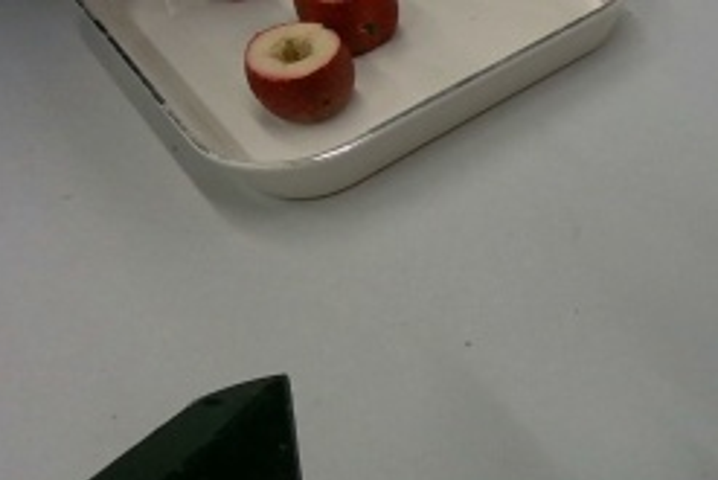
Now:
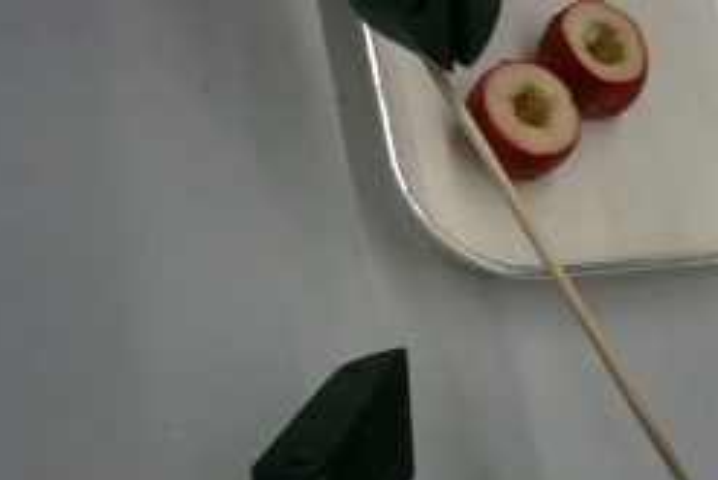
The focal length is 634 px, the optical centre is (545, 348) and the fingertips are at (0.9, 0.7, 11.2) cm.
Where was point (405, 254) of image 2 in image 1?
[262, 213]
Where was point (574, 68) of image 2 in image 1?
[320, 10]
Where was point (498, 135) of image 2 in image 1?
[271, 81]
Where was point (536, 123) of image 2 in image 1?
[302, 58]
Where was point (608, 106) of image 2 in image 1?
[376, 23]
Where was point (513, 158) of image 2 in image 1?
[298, 92]
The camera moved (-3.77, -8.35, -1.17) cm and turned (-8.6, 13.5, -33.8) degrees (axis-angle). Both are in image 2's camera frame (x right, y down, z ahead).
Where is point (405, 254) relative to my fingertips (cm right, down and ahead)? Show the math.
Same point in image 1: (262, 213)
Lens distortion: small
Without the rotation = (262, 213) rotated by (8.6, -13.5, 33.8) degrees = (228, -125)
Disparity in y = -125 − 254 = -379 px
Pixels from centre = -125 − 348 = -473 px
Depth = (focal length × move down − pixels from centre × move ahead) ÷ disparity = (634 × (-8.35) − (-473) × (-1.17)) ÷ (-379) = (-5293.9 − 553.41) ÷ (-379) = -5847.31 ÷ (-379) = 15.4 cm
Right of the camera = (x − centre x) × depth ÷ focal length = (405 − 545) × 15.4 ÷ 634 = -3.4 cm
Down from the camera = (y − centre y) × depth ÷ focal length = (254 − 348) × 15.4 ÷ 634 = -2.3 cm
From the fingertips = (right, down, depth) − fingertips = (-3.4, -2.3, 15.4) − (0.9, 0.7, 11.2) = (-4.3, -3.0, 4.2) cm
Between the fingers? no
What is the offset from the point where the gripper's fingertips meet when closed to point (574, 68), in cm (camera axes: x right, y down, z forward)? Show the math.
Same point in image 1: (320, 10)
Lens distortion: small
Without the rotation = (320, 10) rotated by (8.6, -13.5, 33.8) degrees = (422, -288)
Disparity in y = -288 − 68 = -356 px
Pixels from centre = -288 − 348 = -636 px
Depth = (focal length × move down − pixels from centre × move ahead) ÷ disparity = (634 × (-8.35) − (-636) × (-1.17)) ÷ (-356) = (-5293.9 − 744.12) ÷ (-356) = -6038.02 ÷ (-356) = 17.0 cm
Right of the camera = (x − centre x) × depth ÷ focal length = (574 − 545) × 17.0 ÷ 634 = 0.8 cm
Down from the camera = (y − centre y) × depth ÷ focal length = (68 − 348) × 17.0 ÷ 634 = -7.5 cm
From the fingertips = (right, down, depth) − fingertips = (0.8, -7.5, 17.0) − (0.9, 0.7, 11.2) = (-0.1, -8.2, 5.8) cm
Between the fingers? no
